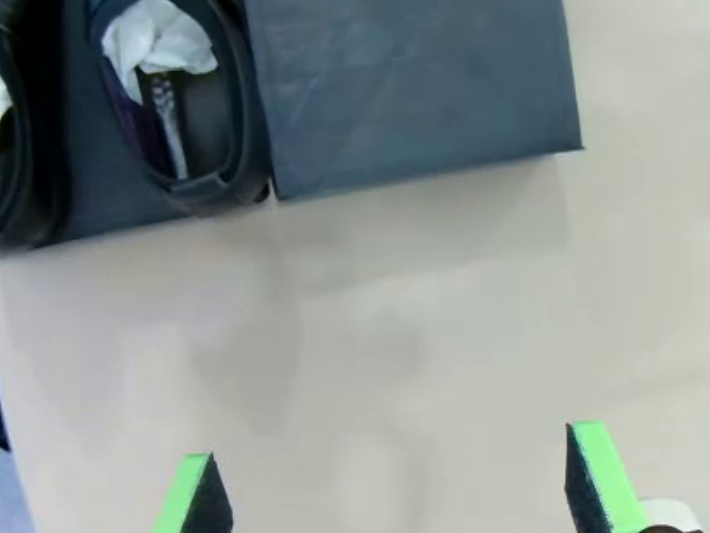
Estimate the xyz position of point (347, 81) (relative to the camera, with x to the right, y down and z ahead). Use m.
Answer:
(-0.006, -0.118, 0.390)

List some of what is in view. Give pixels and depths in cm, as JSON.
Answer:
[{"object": "stand", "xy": [398, 9], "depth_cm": 38.3}]

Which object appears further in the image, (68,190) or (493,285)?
(493,285)

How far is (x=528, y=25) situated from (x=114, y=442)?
0.428 meters

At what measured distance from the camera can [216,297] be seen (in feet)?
1.495

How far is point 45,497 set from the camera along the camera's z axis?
44.0cm

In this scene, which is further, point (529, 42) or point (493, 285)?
point (493, 285)

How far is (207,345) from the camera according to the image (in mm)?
454

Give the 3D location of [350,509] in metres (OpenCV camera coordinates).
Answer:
(-0.005, 0.185, 0.454)

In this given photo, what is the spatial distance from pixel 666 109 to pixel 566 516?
355mm

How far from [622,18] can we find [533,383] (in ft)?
1.063

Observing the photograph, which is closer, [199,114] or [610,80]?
[199,114]

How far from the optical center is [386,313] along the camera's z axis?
1.516 feet

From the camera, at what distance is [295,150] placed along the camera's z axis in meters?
0.395

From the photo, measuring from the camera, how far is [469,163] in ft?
1.337

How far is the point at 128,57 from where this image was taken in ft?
1.068

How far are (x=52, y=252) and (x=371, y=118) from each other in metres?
0.265

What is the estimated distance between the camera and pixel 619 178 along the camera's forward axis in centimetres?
47.8
